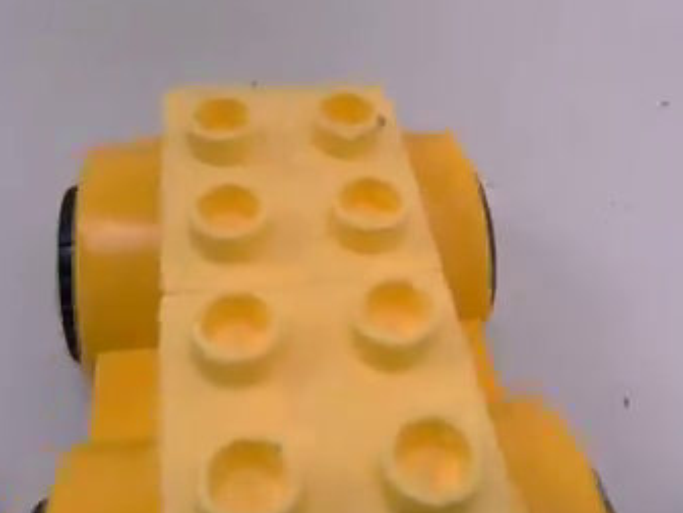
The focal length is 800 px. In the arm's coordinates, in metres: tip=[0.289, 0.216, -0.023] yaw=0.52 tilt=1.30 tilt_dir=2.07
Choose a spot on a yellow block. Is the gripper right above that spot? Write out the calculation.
Yellow block: pixel (291, 188)
Where the gripper would land: (356, 461)
Offset right in the picture ≈ -0.010 m
Offset up in the picture ≈ 0.023 m
Picture right, in the arm's axes = (cos(yaw), sin(yaw)) = (cos(0.52), sin(0.52)) = (0.868, 0.497)
Picture up, in the arm's axes = (-sin(yaw), cos(yaw)) = (-0.497, 0.868)
Move = offset right * picture right + offset up * picture up = -0.010 * (0.868, 0.497) + 0.023 * (-0.497, 0.868) = (-0.020, 0.015) m
Goal = tip + move = (0.289, 0.216) + (-0.020, 0.015) = (0.269, 0.231) m
Distance to move = sqrt((-0.020)^2 + 0.015^2) = 0.025 m
Lined up (within 0.02 m)? 0.025 >= 0.02, so no
